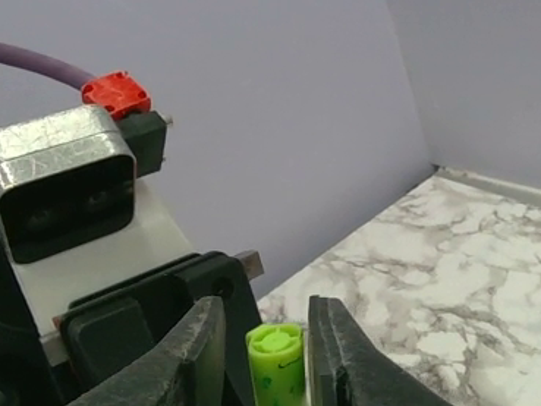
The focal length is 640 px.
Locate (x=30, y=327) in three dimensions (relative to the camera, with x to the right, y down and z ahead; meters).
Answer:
(-0.098, 0.051, 0.260)

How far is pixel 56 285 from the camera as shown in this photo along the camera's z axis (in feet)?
0.683

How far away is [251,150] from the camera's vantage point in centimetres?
84.8

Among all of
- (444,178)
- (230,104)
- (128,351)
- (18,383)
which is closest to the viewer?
(128,351)

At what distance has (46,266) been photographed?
0.686 feet

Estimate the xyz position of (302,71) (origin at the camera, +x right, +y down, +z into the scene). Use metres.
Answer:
(0.044, -0.176, 0.861)

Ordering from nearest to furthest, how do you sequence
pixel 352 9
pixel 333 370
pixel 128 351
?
1. pixel 333 370
2. pixel 128 351
3. pixel 352 9

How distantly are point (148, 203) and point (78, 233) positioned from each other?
29 millimetres

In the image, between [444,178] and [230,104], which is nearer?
[230,104]

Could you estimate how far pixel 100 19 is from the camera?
713 millimetres

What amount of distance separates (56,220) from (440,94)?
0.798 m

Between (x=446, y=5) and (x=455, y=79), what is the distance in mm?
107

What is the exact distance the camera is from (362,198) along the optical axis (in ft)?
3.171

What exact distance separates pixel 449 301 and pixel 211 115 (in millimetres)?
367

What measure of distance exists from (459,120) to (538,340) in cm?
39.0

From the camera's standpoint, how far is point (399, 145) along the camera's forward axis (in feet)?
3.212

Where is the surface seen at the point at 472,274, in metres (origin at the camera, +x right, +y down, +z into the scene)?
(0.240, 0.085, 0.741)

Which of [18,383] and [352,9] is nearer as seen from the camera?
[18,383]

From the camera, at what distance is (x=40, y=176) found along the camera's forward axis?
0.178 metres

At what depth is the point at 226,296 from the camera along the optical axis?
208mm

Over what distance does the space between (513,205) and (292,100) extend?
0.326m

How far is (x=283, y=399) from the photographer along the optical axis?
134 mm

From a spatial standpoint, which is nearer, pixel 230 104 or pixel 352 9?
pixel 230 104
